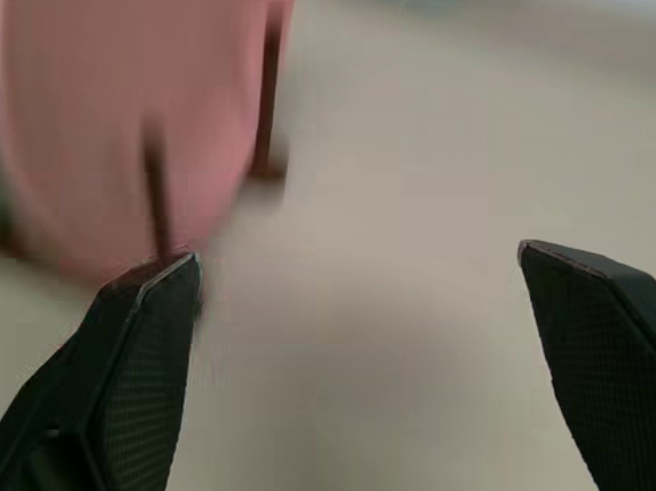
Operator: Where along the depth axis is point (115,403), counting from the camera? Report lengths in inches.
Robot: 2.5 in
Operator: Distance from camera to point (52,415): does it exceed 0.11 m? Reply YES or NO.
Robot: NO
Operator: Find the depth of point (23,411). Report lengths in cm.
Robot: 5.9 cm
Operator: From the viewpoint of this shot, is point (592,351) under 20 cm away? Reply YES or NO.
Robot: YES
